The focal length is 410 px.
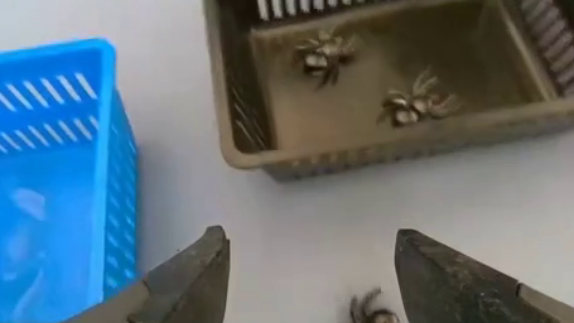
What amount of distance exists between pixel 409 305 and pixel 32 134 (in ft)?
0.574

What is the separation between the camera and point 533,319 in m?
0.061

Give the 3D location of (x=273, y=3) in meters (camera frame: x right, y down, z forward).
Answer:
(-0.007, -0.077, 0.202)

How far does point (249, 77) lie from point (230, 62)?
32mm

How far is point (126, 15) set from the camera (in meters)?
0.229

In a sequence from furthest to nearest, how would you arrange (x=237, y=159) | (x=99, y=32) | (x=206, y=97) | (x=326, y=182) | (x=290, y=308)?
(x=99, y=32) > (x=206, y=97) > (x=326, y=182) > (x=290, y=308) > (x=237, y=159)

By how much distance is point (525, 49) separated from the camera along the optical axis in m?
0.201

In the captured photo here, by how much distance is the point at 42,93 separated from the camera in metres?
0.161

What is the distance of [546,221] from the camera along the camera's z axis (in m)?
0.170

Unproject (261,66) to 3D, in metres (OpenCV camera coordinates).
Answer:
(-0.013, -0.047, 0.204)

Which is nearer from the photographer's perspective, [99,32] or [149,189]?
[149,189]

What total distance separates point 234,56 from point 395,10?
9.8 cm

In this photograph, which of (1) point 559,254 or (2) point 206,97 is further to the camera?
(2) point 206,97

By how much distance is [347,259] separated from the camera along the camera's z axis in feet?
0.550

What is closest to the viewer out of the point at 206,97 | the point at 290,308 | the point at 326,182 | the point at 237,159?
the point at 237,159

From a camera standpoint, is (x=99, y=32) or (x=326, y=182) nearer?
(x=326, y=182)

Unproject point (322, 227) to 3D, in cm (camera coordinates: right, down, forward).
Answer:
(1.5, 2.8, 17.4)

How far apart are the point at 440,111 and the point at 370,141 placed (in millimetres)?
77

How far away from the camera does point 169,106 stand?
0.202 meters

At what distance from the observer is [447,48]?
0.205 meters

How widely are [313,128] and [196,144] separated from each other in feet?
0.183

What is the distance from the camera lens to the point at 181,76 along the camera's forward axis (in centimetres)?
21.0

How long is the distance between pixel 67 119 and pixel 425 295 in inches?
6.33
